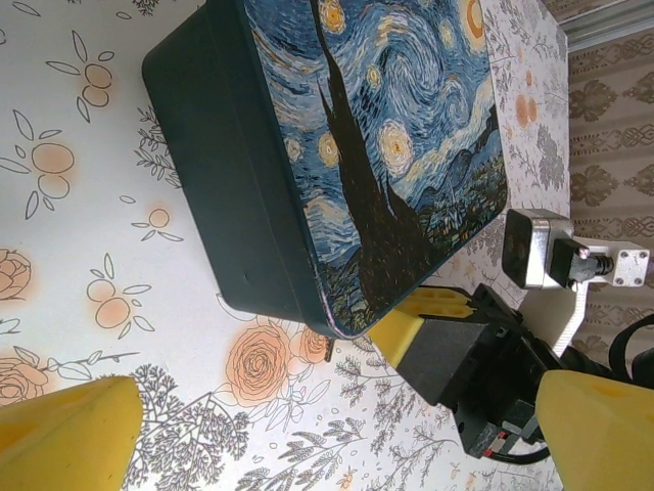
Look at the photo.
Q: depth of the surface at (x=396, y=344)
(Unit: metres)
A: 0.222
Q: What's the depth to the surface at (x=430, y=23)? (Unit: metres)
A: 0.183
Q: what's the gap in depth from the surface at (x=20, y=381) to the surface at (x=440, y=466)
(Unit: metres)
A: 0.202
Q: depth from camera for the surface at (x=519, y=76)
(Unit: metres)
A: 0.479
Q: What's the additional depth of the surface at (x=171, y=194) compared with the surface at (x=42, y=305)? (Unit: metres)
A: 0.033
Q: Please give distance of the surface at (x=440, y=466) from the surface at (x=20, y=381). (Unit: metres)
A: 0.318
